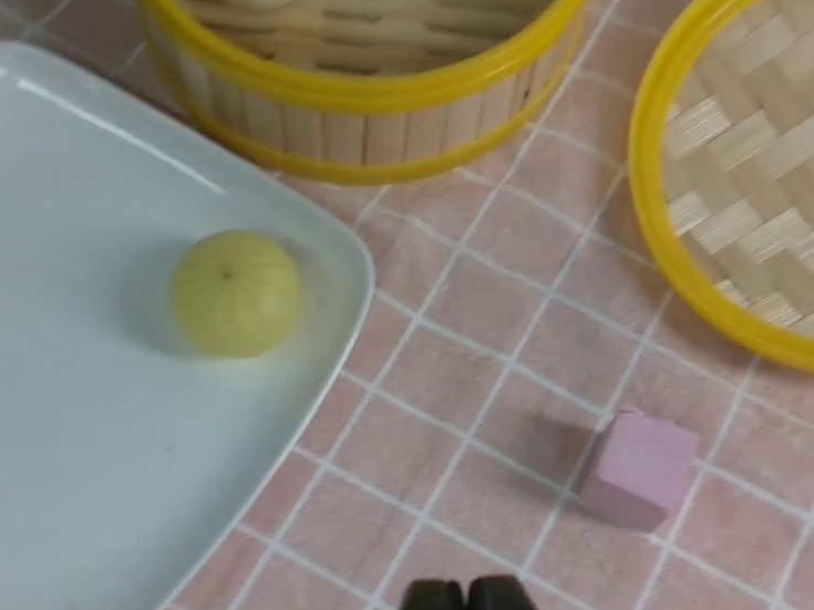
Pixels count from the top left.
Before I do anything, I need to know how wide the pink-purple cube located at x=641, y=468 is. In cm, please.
3.9 centimetres
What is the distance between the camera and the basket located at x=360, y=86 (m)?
0.432 metres
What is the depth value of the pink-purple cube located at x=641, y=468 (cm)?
40.3 centimetres
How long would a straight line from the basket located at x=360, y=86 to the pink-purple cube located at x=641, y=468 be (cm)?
20.1 centimetres
